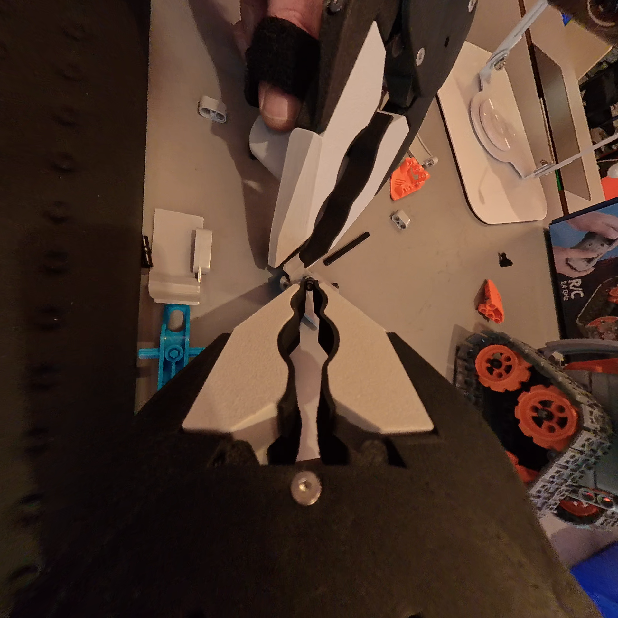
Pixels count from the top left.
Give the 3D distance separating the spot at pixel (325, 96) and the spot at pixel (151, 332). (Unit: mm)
Roughly 128 mm.
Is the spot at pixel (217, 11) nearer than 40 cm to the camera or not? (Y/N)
Y
